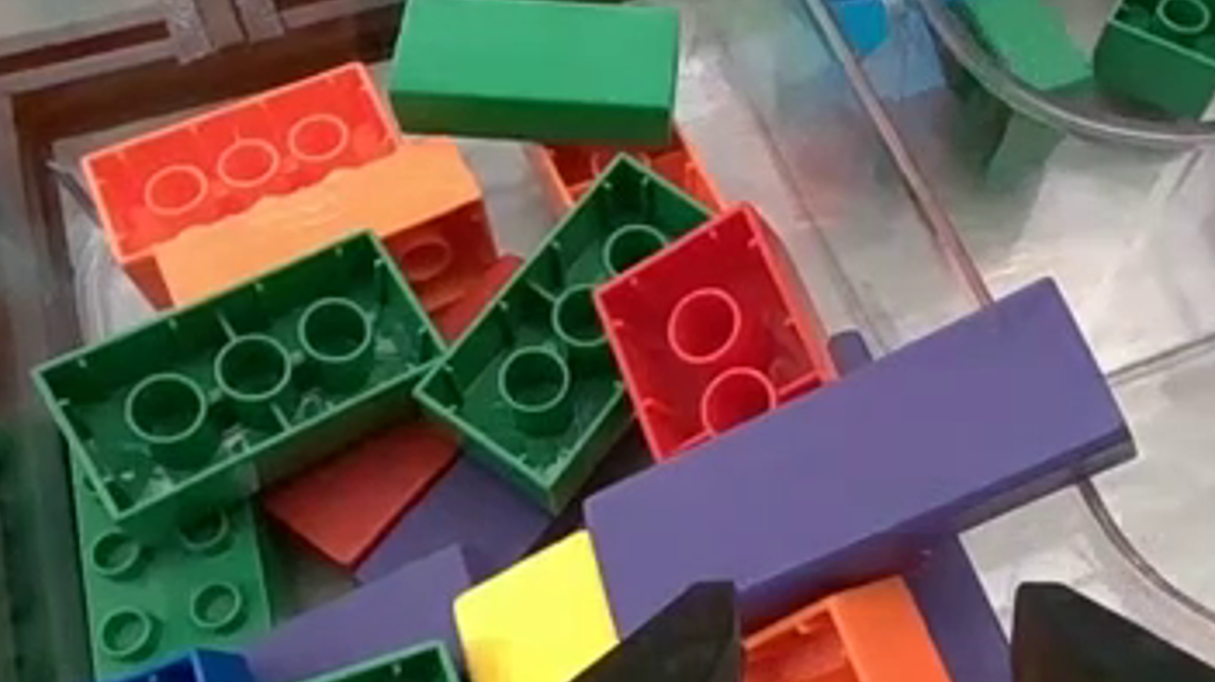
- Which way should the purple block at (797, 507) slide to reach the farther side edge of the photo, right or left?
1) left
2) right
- 1
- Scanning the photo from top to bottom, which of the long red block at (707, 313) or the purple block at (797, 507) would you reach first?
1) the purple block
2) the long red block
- 2
